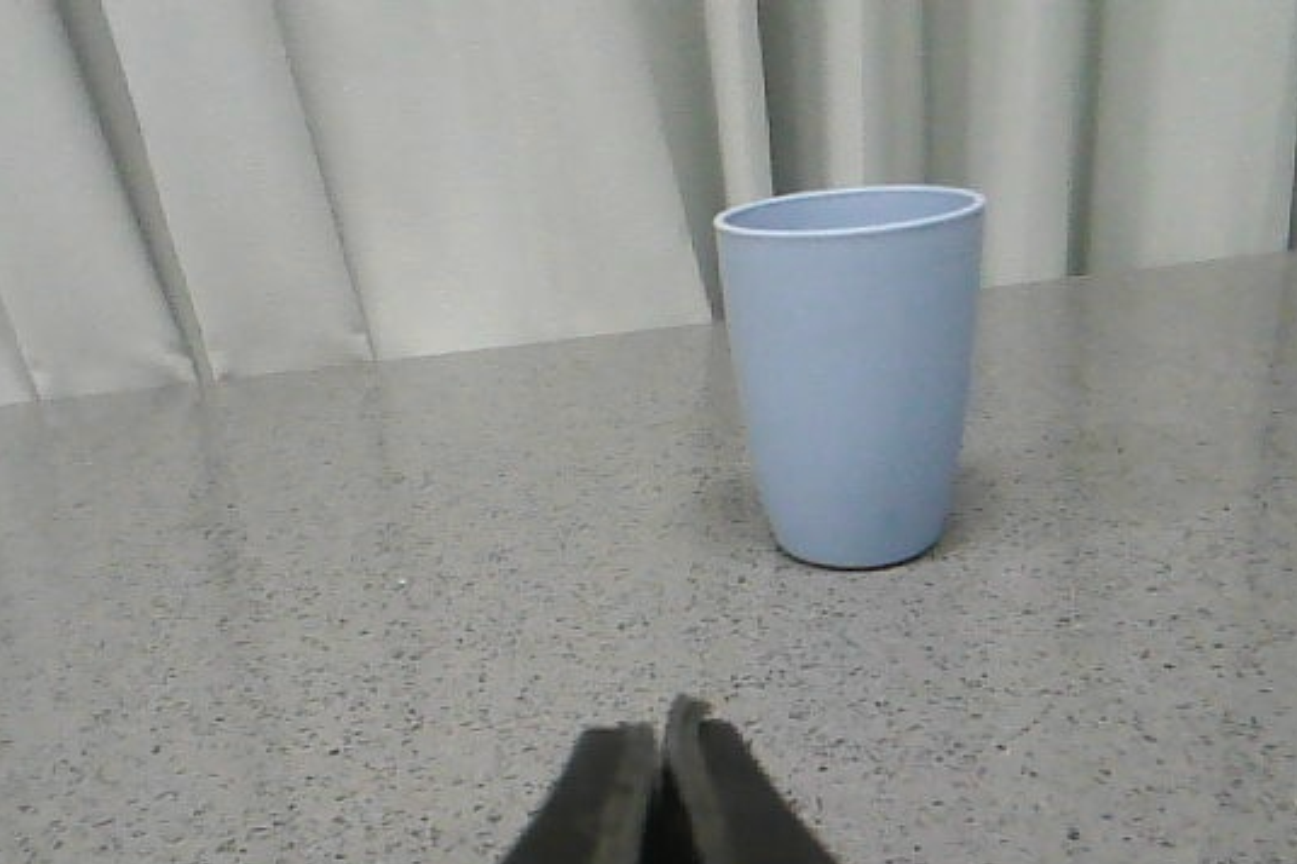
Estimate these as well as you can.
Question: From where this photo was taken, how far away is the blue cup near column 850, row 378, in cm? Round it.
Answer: Depth: 33 cm.

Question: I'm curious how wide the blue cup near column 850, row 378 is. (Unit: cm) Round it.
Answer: Best guess: 7 cm.

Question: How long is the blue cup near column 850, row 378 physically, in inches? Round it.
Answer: That's around 5 in.

